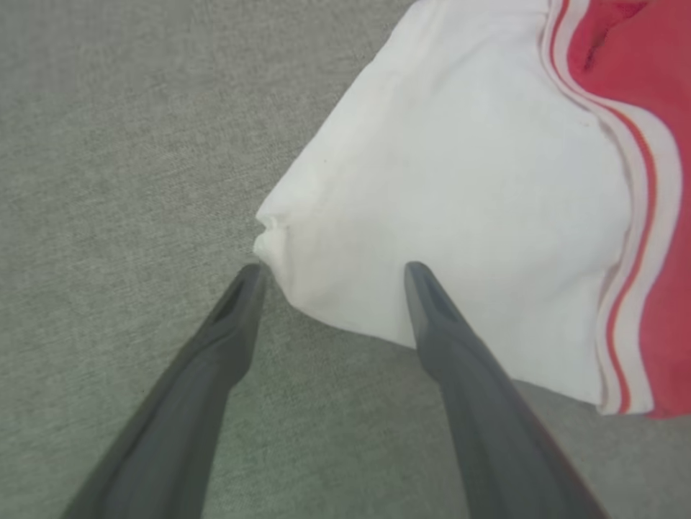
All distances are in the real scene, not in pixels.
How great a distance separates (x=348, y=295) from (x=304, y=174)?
0.046 metres

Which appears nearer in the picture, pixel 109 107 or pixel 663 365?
pixel 663 365

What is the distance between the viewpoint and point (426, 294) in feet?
0.293

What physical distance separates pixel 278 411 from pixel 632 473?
117 millimetres

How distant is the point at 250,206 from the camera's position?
0.126 metres

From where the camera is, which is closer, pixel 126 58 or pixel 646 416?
pixel 646 416

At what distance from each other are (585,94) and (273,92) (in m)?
0.117

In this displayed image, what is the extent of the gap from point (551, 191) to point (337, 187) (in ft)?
0.238

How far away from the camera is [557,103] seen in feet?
0.398

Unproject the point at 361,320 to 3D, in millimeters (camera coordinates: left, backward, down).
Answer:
(-5, -117, 20)

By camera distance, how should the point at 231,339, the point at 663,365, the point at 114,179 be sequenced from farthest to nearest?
the point at 114,179 → the point at 663,365 → the point at 231,339

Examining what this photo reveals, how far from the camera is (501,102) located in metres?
0.124

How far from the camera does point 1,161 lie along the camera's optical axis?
0.443ft

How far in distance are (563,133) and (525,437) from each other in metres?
0.106

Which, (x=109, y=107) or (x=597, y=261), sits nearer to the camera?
(x=597, y=261)

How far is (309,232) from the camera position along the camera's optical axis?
0.120 meters

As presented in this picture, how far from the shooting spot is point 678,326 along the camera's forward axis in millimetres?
106

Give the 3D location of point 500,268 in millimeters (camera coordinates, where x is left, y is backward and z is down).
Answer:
(-51, -115, 3)

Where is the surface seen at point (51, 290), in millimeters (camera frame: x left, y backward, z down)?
(103, -122, 11)

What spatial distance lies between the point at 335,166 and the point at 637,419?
0.134 metres

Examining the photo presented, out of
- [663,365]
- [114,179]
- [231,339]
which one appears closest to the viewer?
[231,339]

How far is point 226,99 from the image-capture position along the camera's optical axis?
13.7 centimetres

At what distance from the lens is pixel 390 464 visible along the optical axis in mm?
110
